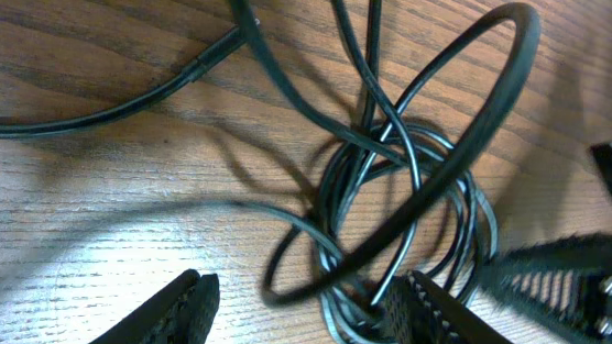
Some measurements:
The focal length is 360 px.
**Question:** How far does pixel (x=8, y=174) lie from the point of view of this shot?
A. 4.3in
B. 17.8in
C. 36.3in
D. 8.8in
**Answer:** A.

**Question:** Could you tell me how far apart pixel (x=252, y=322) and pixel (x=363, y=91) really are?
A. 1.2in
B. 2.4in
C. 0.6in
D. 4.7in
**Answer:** D.

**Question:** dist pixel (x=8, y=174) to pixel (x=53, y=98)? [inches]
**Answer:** 1.1in

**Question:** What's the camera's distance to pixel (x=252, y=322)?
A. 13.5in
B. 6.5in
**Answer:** B.

